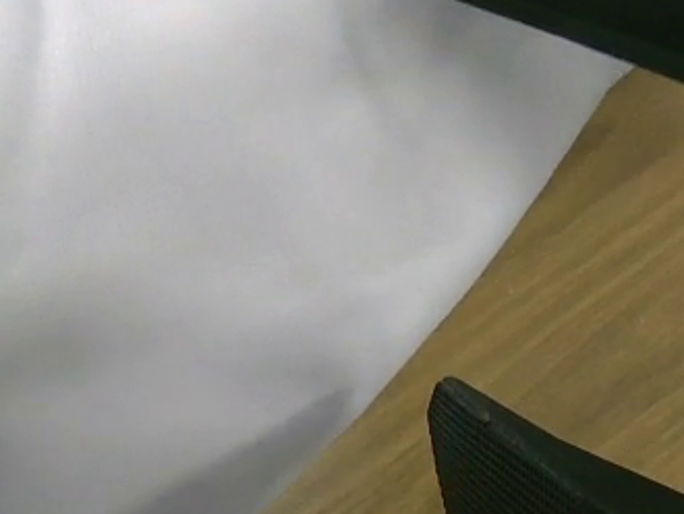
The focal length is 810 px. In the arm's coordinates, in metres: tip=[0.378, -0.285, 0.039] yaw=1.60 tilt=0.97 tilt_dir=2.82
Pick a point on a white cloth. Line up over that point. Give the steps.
White cloth: pixel (65, 98)
Spot straight below the gripper: (166, 391)
Offset right in the image ≈ -0.023 m
Offset up in the image ≈ 0.055 m
Image right, in the arm's axes = (cos(yaw), sin(yaw)) = (cos(1.60), sin(1.60)) = (-0.029, 1.000)
Image up, in the arm's axes = (-sin(yaw), cos(yaw)) = (-1.000, -0.029)
Move = offset right × image right + offset up × image up = -0.023 × (-0.029, 1.000) + 0.055 × (-1.000, -0.029) = (-0.054, -0.025) m
New position = tip + move = (0.378, -0.285) + (-0.054, -0.025) = (0.324, -0.310) m
Length of the move = √((-0.054)² + (-0.025)²) = 0.060 m
Lined up before moving (within 0.02 m)? 0.060 ≥ 0.02, so no
